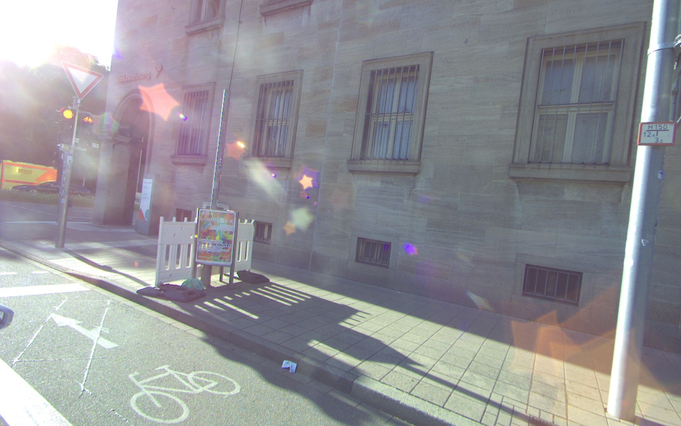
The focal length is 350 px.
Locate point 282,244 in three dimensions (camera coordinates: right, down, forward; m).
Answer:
(-1.50, 0.52, 8.88)

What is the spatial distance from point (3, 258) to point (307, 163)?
6414 millimetres

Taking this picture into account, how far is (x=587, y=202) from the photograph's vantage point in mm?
5650

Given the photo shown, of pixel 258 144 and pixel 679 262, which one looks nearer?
pixel 679 262

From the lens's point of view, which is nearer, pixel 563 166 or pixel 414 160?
pixel 563 166

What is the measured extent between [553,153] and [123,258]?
893 centimetres

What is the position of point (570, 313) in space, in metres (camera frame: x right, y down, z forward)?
(3.70, 1.41, 5.67)

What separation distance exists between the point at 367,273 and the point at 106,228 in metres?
10.5

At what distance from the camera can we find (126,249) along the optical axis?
898 cm

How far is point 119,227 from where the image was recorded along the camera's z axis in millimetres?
13515

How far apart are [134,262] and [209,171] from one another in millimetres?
3796

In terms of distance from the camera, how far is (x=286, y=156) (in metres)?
8.92

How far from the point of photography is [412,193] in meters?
7.19

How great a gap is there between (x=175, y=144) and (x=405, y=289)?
8853mm

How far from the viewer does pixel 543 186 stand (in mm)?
5972

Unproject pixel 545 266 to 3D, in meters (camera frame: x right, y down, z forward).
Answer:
(3.43, 0.70, 5.90)

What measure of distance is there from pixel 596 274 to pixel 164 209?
38.1 ft

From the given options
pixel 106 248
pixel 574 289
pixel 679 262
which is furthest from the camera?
pixel 106 248

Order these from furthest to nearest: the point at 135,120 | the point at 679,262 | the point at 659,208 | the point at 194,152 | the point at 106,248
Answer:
1. the point at 135,120
2. the point at 194,152
3. the point at 106,248
4. the point at 679,262
5. the point at 659,208

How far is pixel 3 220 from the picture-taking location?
1246 centimetres

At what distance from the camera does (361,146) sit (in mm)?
7814

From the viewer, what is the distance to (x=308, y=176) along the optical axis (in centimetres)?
859

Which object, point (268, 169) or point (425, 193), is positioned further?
point (268, 169)
